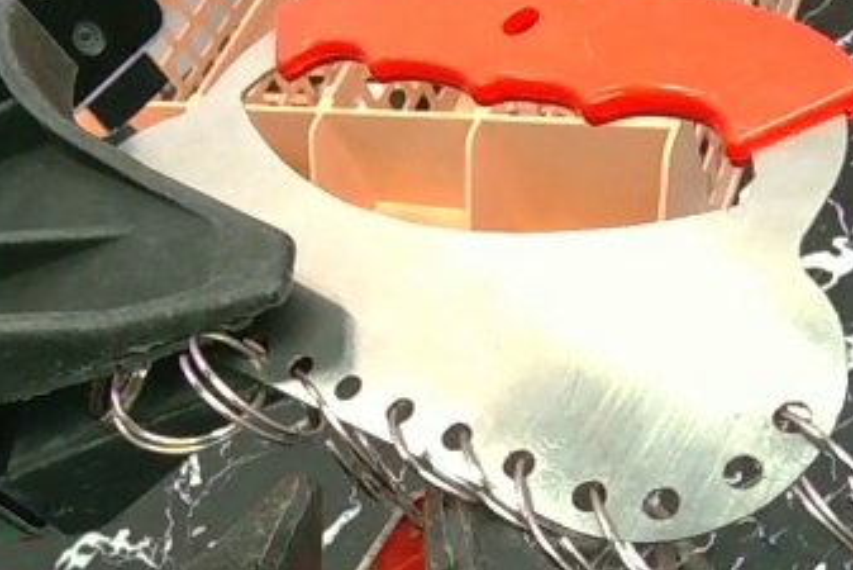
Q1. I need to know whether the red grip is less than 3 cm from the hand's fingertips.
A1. no

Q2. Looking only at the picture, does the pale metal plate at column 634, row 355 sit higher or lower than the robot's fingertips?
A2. higher

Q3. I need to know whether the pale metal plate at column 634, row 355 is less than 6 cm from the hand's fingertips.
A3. yes

